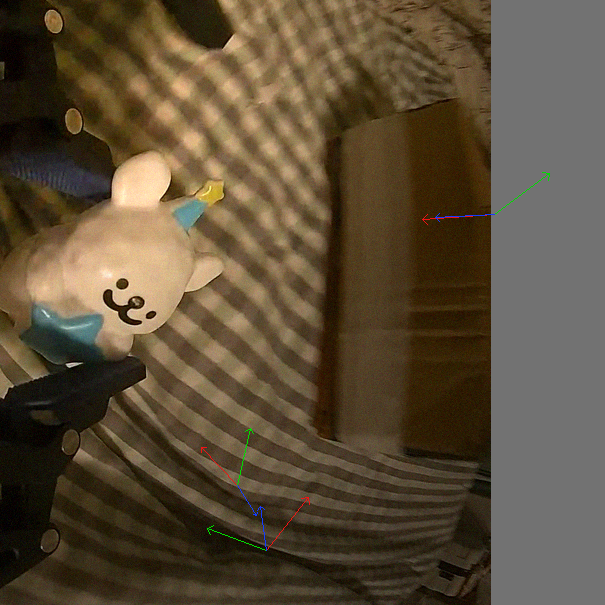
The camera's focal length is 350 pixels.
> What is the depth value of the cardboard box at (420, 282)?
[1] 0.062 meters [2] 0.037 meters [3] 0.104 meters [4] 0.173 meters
[4] 0.173 meters
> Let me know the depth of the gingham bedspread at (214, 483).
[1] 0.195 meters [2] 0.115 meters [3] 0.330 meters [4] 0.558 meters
[1] 0.195 meters
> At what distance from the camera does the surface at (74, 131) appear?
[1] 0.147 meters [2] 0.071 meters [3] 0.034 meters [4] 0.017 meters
[2] 0.071 meters
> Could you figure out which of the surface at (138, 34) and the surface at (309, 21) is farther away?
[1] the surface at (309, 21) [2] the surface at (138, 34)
[1] the surface at (309, 21)
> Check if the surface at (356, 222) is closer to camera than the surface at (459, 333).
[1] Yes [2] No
[2] No
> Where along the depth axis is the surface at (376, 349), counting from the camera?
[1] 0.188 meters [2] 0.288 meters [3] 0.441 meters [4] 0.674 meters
[1] 0.188 meters
